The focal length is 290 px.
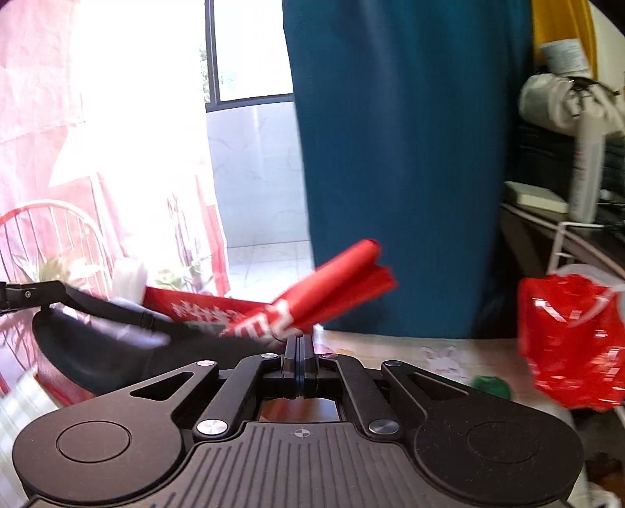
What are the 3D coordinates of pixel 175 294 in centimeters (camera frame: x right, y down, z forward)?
(-18.2, 2.9, 39.9)

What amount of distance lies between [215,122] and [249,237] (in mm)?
905

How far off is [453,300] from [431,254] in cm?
9.5

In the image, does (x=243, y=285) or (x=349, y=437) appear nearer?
(x=349, y=437)

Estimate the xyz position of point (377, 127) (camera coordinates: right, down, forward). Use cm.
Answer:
(9.9, -18.6, 32.6)

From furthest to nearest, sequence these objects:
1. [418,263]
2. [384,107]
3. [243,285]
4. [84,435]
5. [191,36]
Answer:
[243,285]
[191,36]
[418,263]
[384,107]
[84,435]

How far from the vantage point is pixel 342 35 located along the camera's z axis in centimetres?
27.5

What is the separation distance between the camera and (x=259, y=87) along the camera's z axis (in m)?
1.735

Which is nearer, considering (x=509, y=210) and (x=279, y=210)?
(x=509, y=210)

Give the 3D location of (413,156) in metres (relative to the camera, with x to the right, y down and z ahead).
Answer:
(0.144, -0.149, 0.325)

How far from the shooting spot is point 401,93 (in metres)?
0.286

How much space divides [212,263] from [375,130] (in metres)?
0.888

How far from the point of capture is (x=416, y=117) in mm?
296

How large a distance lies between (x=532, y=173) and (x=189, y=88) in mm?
1011

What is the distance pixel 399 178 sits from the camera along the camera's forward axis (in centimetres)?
35.0

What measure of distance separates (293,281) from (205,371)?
5.230ft

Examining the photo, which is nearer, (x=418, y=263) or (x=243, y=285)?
(x=418, y=263)

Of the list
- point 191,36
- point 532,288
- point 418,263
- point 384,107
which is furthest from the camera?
point 191,36

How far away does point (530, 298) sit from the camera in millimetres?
215

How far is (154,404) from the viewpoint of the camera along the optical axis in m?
0.061

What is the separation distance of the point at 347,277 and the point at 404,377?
21.7 cm

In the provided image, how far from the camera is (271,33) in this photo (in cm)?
153.0

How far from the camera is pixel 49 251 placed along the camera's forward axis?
461 millimetres
